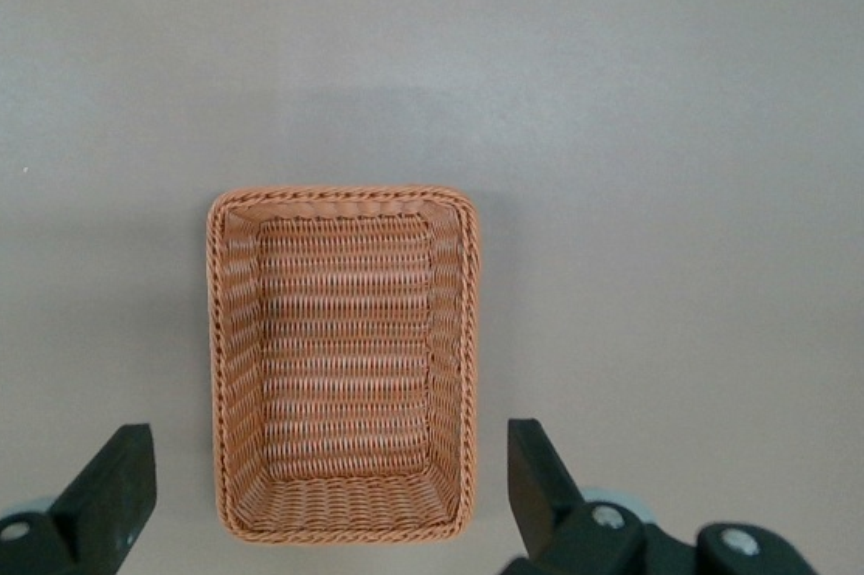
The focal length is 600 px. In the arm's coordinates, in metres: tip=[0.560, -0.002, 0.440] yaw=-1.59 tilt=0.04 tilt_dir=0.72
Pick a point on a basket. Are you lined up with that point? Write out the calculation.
Basket: at (345, 368)
Where the gripper would land: (368, 237)
Error right in the image ≈ -0.025 m
Error up in the image ≈ -0.133 m
Image right, in the arm's axes = (cos(yaw), sin(yaw)) = (cos(-1.59), sin(-1.59)) = (-0.019, -1.000)
Image up, in the arm's axes = (-sin(yaw), cos(yaw)) = (1.000, -0.019)
Move = error right × image right + error up × image up = -0.025 × (-0.019, -1.000) + (-0.133) × (1.000, -0.019) = (-0.133, 0.028) m
Goal = tip + move = (0.560, -0.002) + (-0.133, 0.028) = (0.427, 0.026) m
Distance to move = √((-0.133)² + 0.028²) = 0.136 m
Lined up (within 0.02 m)? 0.136 ≥ 0.02, so no
